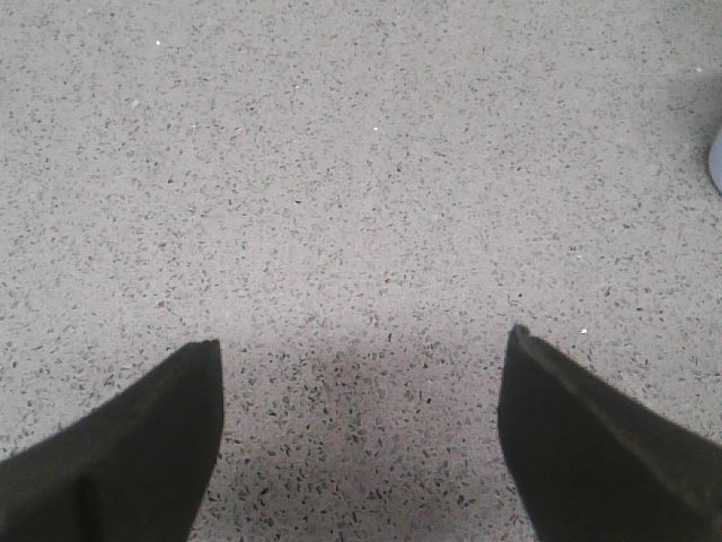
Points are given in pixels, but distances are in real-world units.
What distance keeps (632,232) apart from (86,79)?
29.7 centimetres

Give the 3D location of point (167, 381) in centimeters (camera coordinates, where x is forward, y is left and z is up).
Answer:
(9.4, 3.3, -2.3)

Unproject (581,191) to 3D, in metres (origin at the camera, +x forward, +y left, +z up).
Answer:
(0.286, -0.113, 0.028)

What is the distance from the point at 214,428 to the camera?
111mm

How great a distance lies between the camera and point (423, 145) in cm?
29.4

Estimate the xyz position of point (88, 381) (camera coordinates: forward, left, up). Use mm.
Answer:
(234, 115, -57)

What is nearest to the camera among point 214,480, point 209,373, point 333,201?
point 209,373

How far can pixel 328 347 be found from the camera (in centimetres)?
24.4

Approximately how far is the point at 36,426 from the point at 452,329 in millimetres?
178

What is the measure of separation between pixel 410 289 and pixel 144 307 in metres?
0.120

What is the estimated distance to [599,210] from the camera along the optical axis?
0.281 meters

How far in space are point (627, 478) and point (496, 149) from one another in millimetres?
239

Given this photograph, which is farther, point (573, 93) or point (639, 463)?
point (573, 93)

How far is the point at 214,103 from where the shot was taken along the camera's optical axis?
30.0 centimetres

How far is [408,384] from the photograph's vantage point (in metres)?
0.239

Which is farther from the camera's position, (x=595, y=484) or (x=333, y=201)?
(x=333, y=201)

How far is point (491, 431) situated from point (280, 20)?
253 millimetres

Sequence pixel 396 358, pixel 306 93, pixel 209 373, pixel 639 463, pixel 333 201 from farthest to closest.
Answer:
pixel 306 93
pixel 333 201
pixel 396 358
pixel 209 373
pixel 639 463

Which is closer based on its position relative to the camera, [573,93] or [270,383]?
[270,383]

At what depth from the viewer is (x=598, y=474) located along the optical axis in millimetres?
80

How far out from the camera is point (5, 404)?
0.748 feet

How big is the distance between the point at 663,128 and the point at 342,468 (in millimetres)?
246

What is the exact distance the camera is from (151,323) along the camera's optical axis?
246 mm
